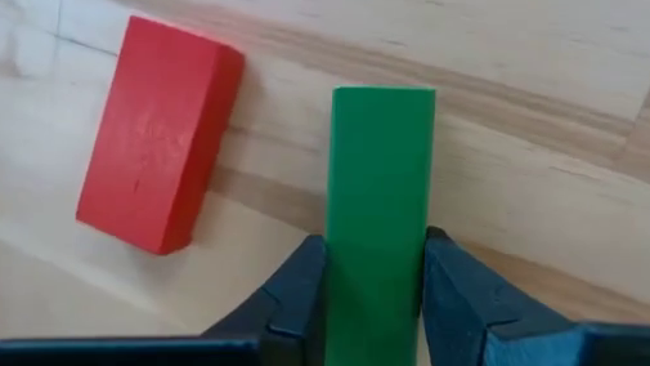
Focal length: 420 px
Tell me the distance between the point at (x=215, y=14) and the point at (x=222, y=40). Measure in metres. Leave out the unit.

0.006

So which is further, the point at (x=406, y=306) or the point at (x=81, y=289)?

point at (x=81, y=289)

Depth estimate for the point at (x=215, y=14), please. Measure in metres. Leave out the unit.

0.102

